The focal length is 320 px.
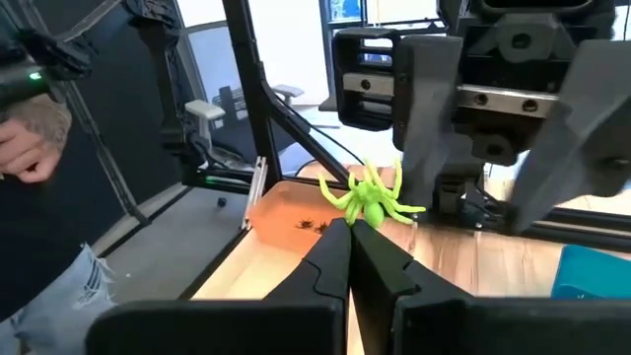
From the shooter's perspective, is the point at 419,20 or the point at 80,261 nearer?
the point at 80,261

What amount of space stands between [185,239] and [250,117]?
1.577 metres

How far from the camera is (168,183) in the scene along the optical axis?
2415 mm

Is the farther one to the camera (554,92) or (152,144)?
(152,144)

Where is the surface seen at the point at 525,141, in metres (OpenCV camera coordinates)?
(0.100, -0.018, 0.157)

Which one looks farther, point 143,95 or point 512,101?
point 143,95

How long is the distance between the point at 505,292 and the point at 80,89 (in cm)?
224.4

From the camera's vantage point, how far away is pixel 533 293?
445 mm

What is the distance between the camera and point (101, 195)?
2.024 m

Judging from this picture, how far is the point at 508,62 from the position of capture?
0.148m

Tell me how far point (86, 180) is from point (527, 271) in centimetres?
227.6

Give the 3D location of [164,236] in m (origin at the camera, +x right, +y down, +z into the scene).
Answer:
(-0.998, 0.372, 2.014)

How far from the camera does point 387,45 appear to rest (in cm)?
17.3

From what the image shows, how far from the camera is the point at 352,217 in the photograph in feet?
0.353

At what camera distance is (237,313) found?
0.034 meters

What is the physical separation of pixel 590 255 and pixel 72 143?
231.3 centimetres

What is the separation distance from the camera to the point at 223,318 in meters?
0.034
